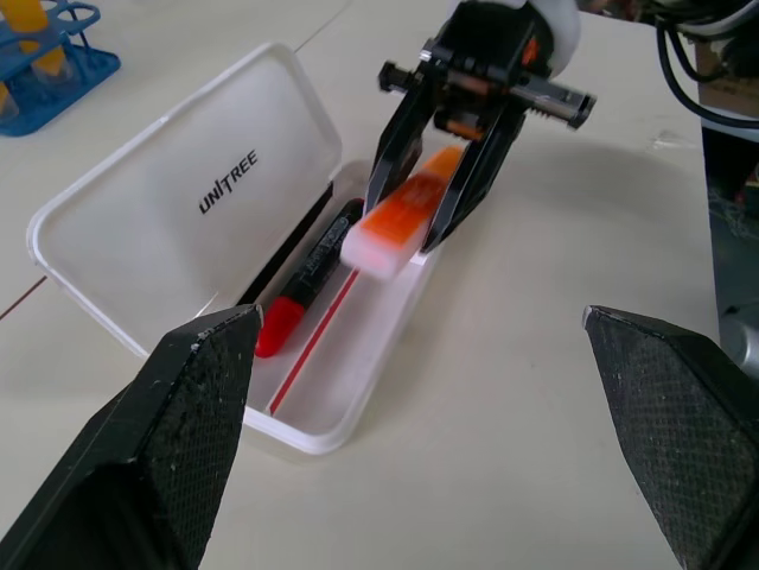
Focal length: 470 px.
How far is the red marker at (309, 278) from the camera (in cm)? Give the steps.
Actual size ≈ 1.8 cm
Edges: (297, 269), (322, 287)
Apparent size = √((322 − 297)² + (287 − 269)²) = 31 px
Distance = focal length × actual size ÷ apparent size = 470 × 1.8 ÷ 31 = 27.3 cm
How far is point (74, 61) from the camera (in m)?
0.393
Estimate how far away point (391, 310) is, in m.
0.276
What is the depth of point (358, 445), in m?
0.225
